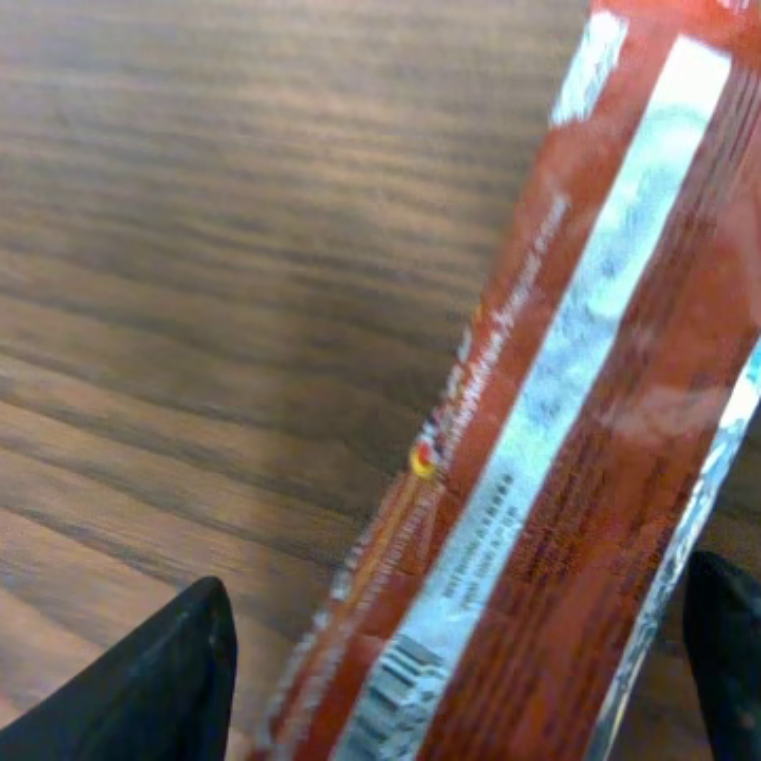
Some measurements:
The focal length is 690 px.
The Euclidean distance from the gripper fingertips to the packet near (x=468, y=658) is 1.5 centimetres.
